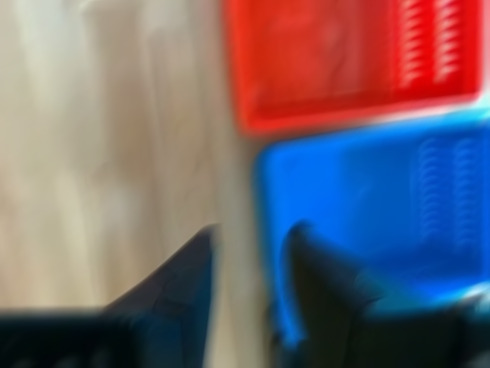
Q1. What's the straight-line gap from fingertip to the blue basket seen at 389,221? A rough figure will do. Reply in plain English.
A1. The Euclidean distance from the gripper fingertips to the blue basket seen at 389,221 is 26 cm.

